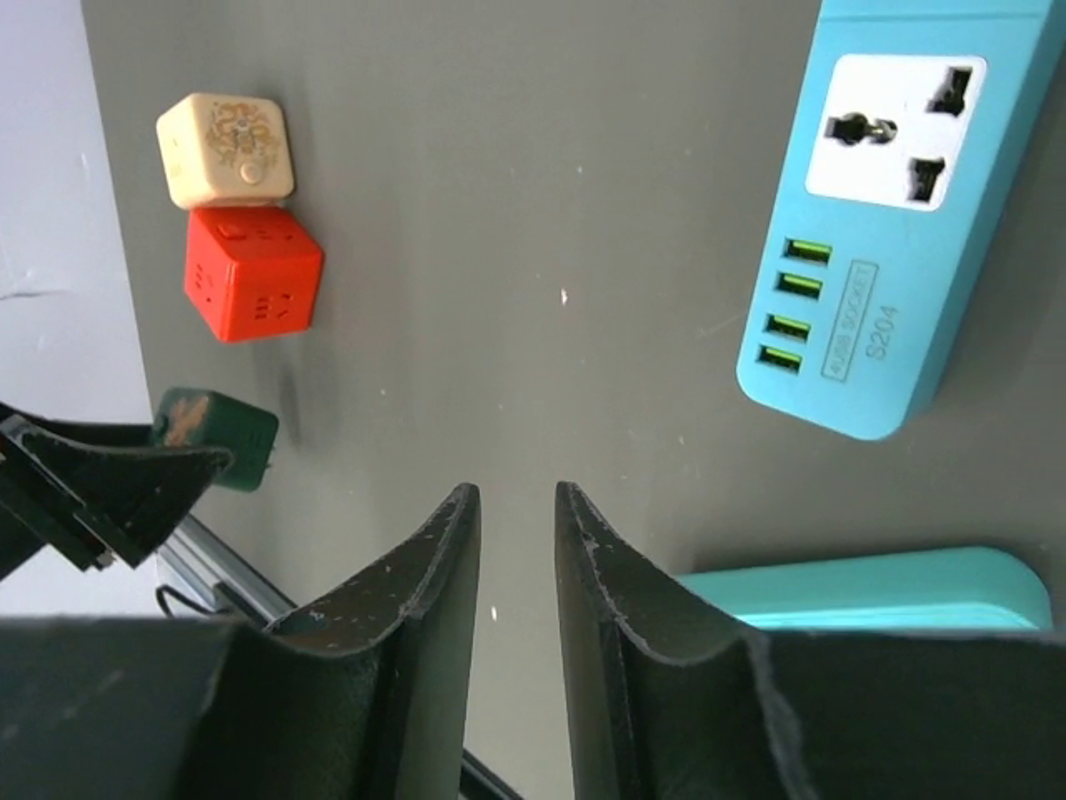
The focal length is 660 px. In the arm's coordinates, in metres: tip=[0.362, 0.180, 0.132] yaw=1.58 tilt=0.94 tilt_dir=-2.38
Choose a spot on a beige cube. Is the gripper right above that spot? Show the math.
Beige cube: pixel (224, 145)
Going straight down, the gripper lands at: (745, 405)
Offset right in the image ≈ -0.302 m
Offset up in the image ≈ 0.110 m
Image right, in the arm's axes = (cos(yaw), sin(yaw)) = (cos(1.58), sin(1.58)) = (-0.009, 1.000)
Image up, in the arm's axes = (-sin(yaw), cos(yaw)) = (-1.000, -0.009)
Move = offset right · image right + offset up · image up = -0.302 · (-0.009, 1.000) + 0.110 · (-1.000, -0.009) = (-0.107, -0.303) m
Target = tip + move = (0.362, 0.180) + (-0.107, -0.303) = (0.255, -0.123) m
Length of the move = √((-0.107)² + (-0.303)²) = 0.321 m
Lined up (within 0.02 m)? 0.321 ≥ 0.02, so no
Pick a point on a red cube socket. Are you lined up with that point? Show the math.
Red cube socket: pixel (254, 265)
Going straight down, the gripper lands at: (745, 405)
Offset right in the image ≈ -0.276 m
Offset up in the image ≈ 0.043 m
Image right, in the arm's axes = (cos(yaw), sin(yaw)) = (cos(1.58), sin(1.58)) = (-0.009, 1.000)
Image up, in the arm's axes = (-sin(yaw), cos(yaw)) = (-1.000, -0.009)
Move = offset right · image right + offset up · image up = -0.276 · (-0.009, 1.000) + 0.043 · (-1.000, -0.009) = (-0.041, -0.276) m
Target = tip + move = (0.362, 0.180) + (-0.041, -0.276) = (0.321, -0.096) m
Length of the move = √((-0.041)² + (-0.276)²) = 0.279 m
Lined up (within 0.02 m)? 0.279 ≥ 0.02, so no
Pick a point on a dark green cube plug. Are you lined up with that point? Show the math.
Dark green cube plug: pixel (194, 417)
Going straight down, the gripper lands at: (745, 405)
Offset right in the image ≈ -0.326 m
Offset up in the image ≈ -0.051 m
Image right, in the arm's axes = (cos(yaw), sin(yaw)) = (cos(1.58), sin(1.58)) = (-0.009, 1.000)
Image up, in the arm's axes = (-sin(yaw), cos(yaw)) = (-1.000, -0.009)
Move = offset right · image right + offset up · image up = -0.326 · (-0.009, 1.000) + (-0.051) · (-1.000, -0.009) = (0.054, -0.326) m
Target = tip + move = (0.362, 0.180) + (0.054, -0.326) = (0.416, -0.146) m
Length of the move = √(0.054² + (-0.326)²) = 0.330 m
Lined up (within 0.02 m)? 0.330 ≥ 0.02, so no
